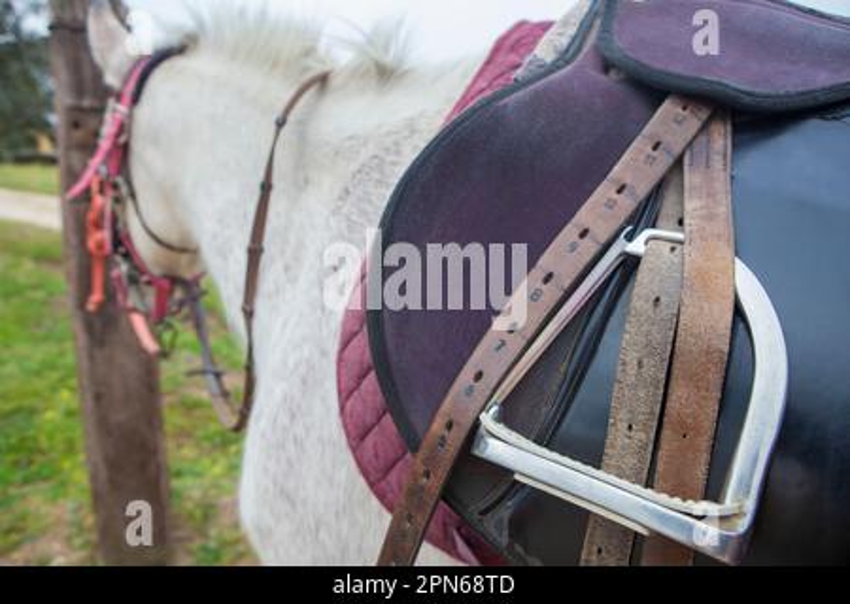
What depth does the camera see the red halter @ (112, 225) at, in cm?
Maybe 110.1 cm.
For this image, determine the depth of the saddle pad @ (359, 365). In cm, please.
Approximately 67.9 cm.
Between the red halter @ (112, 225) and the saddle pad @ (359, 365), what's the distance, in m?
Approximately 0.546 m.
